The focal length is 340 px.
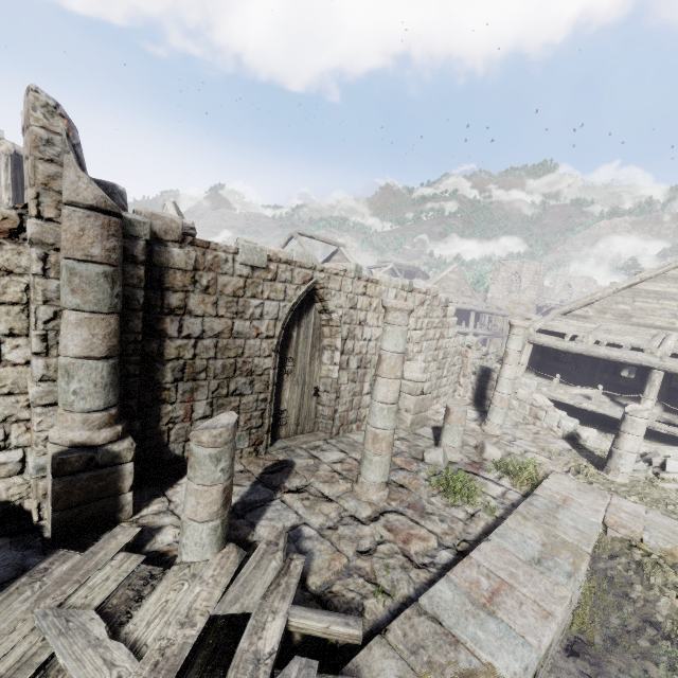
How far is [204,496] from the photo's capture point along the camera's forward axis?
4176 millimetres

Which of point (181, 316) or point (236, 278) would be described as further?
point (236, 278)

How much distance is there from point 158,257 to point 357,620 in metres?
5.73

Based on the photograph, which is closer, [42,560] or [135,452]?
[42,560]

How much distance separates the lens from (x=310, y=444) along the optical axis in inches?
347

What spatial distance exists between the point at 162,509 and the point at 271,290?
4.46 metres

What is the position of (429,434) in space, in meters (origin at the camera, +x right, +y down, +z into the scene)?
(2.93, 3.10, 10.98)

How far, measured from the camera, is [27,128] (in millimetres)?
4309

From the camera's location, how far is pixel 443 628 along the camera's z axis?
3979mm

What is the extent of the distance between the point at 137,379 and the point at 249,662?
4109 millimetres

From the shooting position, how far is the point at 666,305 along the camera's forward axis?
14.1m

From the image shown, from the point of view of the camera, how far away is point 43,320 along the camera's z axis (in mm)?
4508

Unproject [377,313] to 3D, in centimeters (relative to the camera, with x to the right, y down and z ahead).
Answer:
(113, -76, 994)

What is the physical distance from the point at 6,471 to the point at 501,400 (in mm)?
12307

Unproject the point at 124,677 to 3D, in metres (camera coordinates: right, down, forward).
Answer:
(-1.87, 2.95, 2.95)

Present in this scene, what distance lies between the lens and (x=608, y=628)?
5.06 metres

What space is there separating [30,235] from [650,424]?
17.4 metres

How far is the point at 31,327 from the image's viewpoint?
455cm

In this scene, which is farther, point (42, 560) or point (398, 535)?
point (398, 535)

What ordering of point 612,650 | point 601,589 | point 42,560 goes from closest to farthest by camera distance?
point 42,560 → point 612,650 → point 601,589

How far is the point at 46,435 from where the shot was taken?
4.81m

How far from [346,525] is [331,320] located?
4695 mm

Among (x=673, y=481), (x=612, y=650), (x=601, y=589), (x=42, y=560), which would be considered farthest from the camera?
(x=673, y=481)
